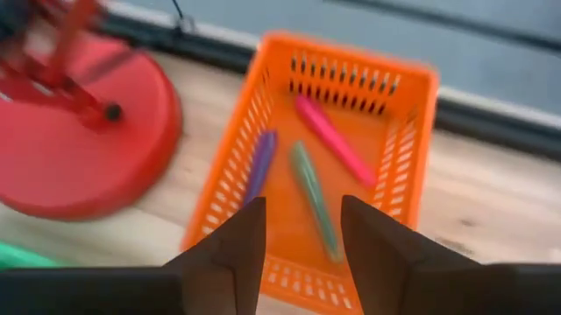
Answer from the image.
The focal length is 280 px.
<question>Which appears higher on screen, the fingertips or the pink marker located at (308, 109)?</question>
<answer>In the image, the pink marker located at (308, 109) appears higher than the fingertips.</answer>
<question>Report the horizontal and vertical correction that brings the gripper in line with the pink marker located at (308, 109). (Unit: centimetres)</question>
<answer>Jog 1.3 cm right and 1.4 cm up.</answer>
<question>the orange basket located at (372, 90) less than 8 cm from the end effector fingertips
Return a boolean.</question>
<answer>False</answer>
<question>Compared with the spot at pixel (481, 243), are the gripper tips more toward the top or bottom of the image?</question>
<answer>The gripper tips are nearer the top of the image than the spot at pixel (481, 243).</answer>
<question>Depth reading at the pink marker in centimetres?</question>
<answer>That's 22.1 cm.</answer>
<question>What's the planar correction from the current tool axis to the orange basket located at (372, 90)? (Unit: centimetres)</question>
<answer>The gripper should go 5.8 cm right and 3.1 cm up.</answer>
